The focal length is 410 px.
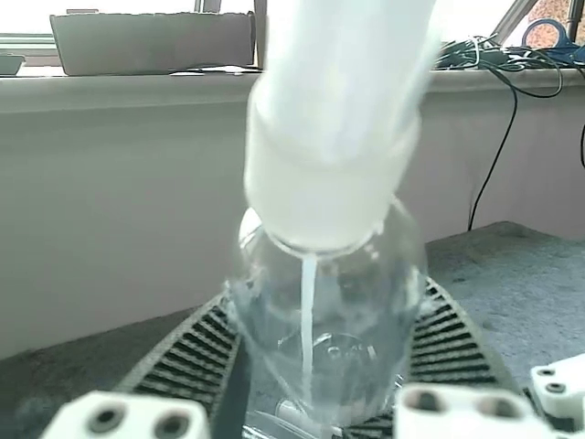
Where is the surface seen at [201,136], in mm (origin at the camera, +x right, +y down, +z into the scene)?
(-100, -89, 455)

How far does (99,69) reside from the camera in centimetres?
37.4

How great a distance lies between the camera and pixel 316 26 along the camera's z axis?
59 mm

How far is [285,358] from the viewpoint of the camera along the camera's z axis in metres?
0.11

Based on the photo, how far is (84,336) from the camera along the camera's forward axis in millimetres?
443

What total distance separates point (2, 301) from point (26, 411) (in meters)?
0.11

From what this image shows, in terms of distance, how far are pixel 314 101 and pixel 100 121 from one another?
39.2cm

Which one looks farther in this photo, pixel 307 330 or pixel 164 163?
pixel 164 163

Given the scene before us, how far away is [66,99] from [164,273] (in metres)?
0.21

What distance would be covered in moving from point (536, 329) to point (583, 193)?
56.4 cm

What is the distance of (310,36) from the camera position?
6.0 cm

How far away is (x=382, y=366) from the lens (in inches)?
4.28

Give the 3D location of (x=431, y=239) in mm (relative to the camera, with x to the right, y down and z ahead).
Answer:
(227, 35, 670)

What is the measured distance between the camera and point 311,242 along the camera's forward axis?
0.09m

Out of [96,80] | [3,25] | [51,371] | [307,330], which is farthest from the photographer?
[3,25]

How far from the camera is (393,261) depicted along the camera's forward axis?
99 mm

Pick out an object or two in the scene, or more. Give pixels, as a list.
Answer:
- clear bottle [320,347]

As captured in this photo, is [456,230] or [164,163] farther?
[456,230]
